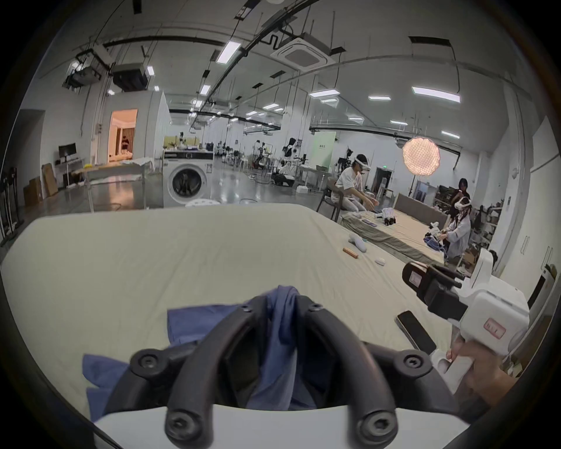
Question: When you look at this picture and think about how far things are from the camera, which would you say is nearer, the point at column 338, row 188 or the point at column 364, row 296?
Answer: point at column 364, row 296

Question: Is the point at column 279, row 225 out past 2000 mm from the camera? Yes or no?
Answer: No.

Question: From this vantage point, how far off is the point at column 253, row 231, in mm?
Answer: 656

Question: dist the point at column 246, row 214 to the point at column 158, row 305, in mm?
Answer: 596

